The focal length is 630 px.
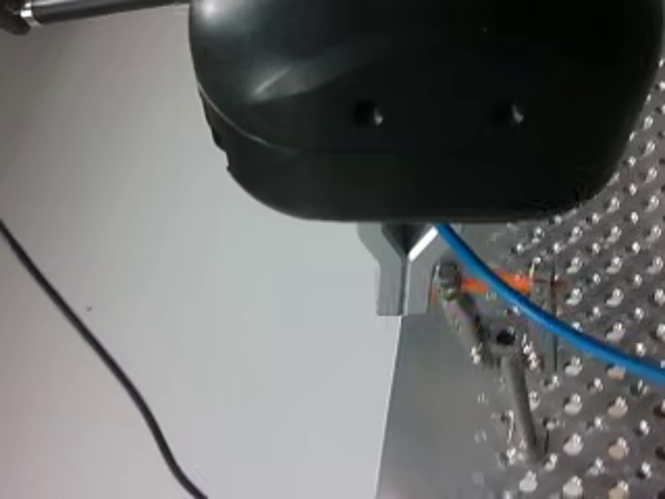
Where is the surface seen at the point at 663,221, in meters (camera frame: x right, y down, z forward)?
(0.181, -0.015, 0.341)

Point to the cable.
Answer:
(572,331)

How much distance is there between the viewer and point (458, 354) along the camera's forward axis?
0.338 metres

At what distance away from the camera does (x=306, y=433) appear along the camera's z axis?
343 mm

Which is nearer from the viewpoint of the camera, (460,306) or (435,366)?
(460,306)

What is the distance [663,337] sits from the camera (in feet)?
1.015

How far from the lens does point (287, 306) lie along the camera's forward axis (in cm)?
39.5

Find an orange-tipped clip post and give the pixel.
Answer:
(468, 312)

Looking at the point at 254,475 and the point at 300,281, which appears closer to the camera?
the point at 254,475

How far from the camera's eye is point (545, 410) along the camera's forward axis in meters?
0.307

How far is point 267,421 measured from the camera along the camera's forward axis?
0.355 metres

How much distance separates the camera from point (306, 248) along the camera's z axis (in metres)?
0.416

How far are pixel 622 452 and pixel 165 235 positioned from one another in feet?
1.088

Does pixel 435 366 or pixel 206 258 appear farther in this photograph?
pixel 206 258

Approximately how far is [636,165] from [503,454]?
187 millimetres

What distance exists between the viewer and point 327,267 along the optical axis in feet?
1.318

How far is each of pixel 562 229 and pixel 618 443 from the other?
12.3 centimetres

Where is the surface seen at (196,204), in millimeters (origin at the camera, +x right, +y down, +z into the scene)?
(-101, -33, 475)

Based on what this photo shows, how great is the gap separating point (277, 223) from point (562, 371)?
0.696 feet
